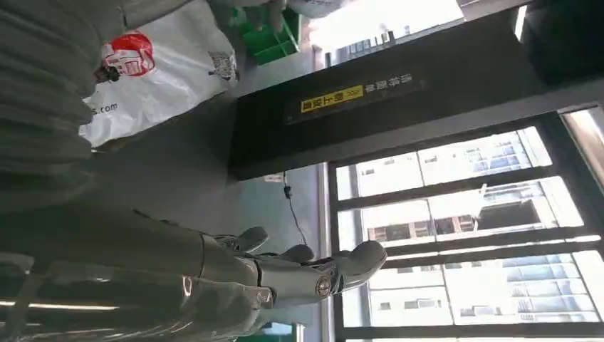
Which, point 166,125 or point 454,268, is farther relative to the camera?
point 454,268

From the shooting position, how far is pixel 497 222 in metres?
2.680

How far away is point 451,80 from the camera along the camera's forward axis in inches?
14.06

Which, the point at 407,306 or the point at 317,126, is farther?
the point at 407,306

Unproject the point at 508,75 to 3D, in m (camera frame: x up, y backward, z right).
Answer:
(0.106, -0.330, 0.223)

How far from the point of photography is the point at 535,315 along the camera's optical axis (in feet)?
7.463

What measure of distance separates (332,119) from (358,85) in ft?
0.196

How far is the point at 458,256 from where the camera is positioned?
270.7 centimetres

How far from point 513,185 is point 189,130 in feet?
10.182

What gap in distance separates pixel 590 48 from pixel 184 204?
45.4 cm

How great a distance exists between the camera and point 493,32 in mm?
360

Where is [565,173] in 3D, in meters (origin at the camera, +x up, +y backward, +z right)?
(-0.003, -2.454, 2.121)

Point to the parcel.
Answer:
(164, 71)

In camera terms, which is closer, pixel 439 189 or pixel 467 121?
pixel 467 121

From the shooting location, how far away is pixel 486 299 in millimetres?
2469

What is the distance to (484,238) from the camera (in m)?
2.668

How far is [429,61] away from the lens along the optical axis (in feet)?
1.256

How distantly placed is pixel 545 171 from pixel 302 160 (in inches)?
119.85
